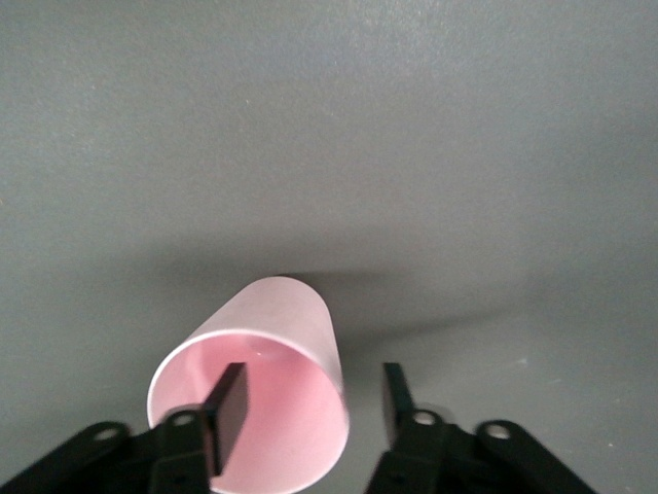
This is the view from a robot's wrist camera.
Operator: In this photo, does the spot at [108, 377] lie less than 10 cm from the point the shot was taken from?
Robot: no
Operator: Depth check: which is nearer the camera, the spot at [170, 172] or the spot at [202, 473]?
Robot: the spot at [202, 473]
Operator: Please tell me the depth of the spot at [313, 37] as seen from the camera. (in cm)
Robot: about 19.1 cm
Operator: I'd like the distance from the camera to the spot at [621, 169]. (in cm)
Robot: about 20.7 cm
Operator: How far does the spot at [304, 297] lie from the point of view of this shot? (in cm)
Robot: about 19.2 cm
